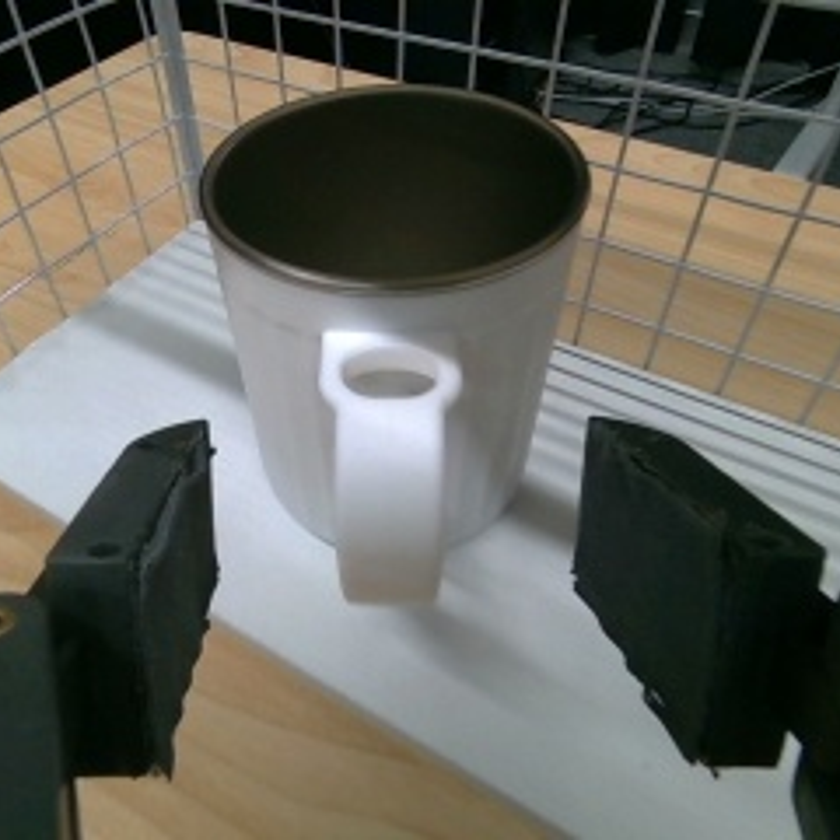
Based on the photo, the length of the white mug is estimated at 127 millimeters.
From where the picture was taken, the white mug is about 149 millimeters away.
The real-world width of the white mug is close to 77 millimeters.
